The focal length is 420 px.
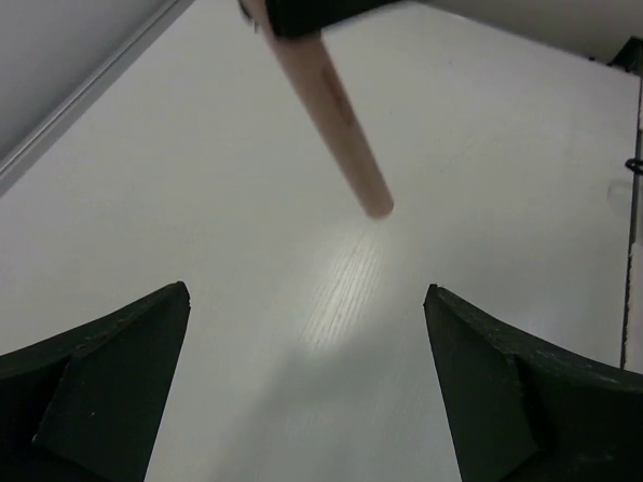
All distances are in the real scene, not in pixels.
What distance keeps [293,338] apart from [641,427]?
1.281ft

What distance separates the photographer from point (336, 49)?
2.101 ft

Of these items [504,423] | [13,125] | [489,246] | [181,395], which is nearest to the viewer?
[504,423]

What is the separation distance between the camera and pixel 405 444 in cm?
38.7

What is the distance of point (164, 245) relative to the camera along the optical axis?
467 millimetres

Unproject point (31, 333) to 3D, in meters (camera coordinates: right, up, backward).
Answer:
(-0.284, -0.091, -0.413)

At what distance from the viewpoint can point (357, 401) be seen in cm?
40.2

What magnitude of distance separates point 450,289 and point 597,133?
0.350 metres

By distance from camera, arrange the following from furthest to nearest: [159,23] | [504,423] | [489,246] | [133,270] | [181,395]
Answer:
[159,23], [489,246], [133,270], [181,395], [504,423]

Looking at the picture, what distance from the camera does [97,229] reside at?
471 millimetres

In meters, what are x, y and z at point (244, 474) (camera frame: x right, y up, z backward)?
(-0.068, -0.205, -0.368)

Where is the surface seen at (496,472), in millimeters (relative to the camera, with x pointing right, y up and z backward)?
(37, -49, -89)

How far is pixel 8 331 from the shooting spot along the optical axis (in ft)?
1.354

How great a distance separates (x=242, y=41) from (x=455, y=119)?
0.336 meters

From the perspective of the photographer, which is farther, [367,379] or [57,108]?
[57,108]

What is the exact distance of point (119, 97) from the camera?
0.565 meters

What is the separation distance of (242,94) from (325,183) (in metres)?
0.185

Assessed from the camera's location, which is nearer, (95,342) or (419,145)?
(95,342)

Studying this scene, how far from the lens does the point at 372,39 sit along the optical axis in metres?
0.657

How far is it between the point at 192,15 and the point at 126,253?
0.414m

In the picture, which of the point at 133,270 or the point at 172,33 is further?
the point at 172,33

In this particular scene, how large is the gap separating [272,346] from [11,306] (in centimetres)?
26.7

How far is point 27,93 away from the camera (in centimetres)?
53.2
